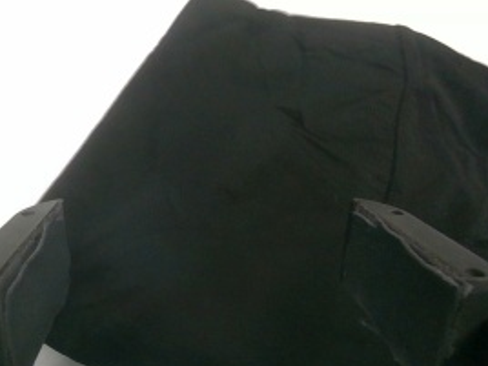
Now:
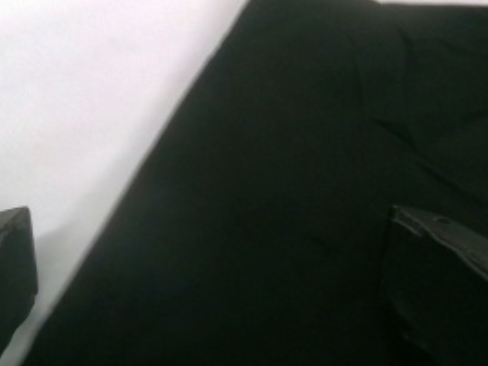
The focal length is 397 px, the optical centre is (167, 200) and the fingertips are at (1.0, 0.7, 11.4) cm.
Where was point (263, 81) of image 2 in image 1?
[191, 72]
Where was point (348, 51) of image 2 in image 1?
[258, 54]
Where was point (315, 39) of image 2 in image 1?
[235, 41]
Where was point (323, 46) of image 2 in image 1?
[241, 47]
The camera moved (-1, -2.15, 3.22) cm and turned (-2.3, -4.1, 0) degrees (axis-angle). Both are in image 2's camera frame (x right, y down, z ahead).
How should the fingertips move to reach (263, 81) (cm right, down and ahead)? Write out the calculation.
Same point in image 1: (191, 72)
Lens distortion: small
Without the rotation = (191, 72) rotated by (2.3, 4.1, 0) degrees = (220, 53)
Parallax in x = 220 - 263 = -43 px
Pixels from centre = 220 - 167 = 53 px
Depth = (focal length · move right - pixels from centre · move ahead) / parallax = (397 · (-1) - 53 · 3.22) / (-43) = (-397 - 170.66) / (-43) = -567.66 / (-43) = 13.2 cm
Right of the camera = (x - centre x) · depth / focal length = (263 - 167) · 13.2 / 397 = 3.2 cm
Down from the camera = (y - centre y) · depth / focal length = (81 - 200) · 13.2 / 397 = -4.0 cm
From the fingertips = (right, down, depth) - fingertips = (3.2, -4.0, 13.2) - (1.0, 0.7, 11.4) = (2.2, -4.7, 1.8) cm
Between the fingers? no
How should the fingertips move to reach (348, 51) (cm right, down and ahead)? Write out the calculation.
Same point in image 1: (258, 54)
Lens distortion: small
Without the rotation = (258, 54) rotated by (2.3, 4.1, 0) degrees = (290, 33)
Parallax in x = 290 - 348 = -58 px
Pixels from centre = 290 - 167 = 123 px
Depth = (focal length · move right - pixels from centre · move ahead) / parallax = (397 · (-1) - 123 · 3.22) / (-58) = (-397 - 396.06) / (-58) = -793.06 / (-58) = 13.7 cm
Right of the camera = (x - centre x) · depth / focal length = (348 - 167) · 13.7 / 397 = 6.2 cm
Down from the camera = (y - centre y) · depth / focal length = (51 - 200) · 13.7 / 397 = -5.1 cm
From the fingertips = (right, down, depth) - fingertips = (6.2, -5.1, 13.7) - (1.0, 0.7, 11.4) = (5.2, -5.8, 2.3) cm
Between the fingers? no
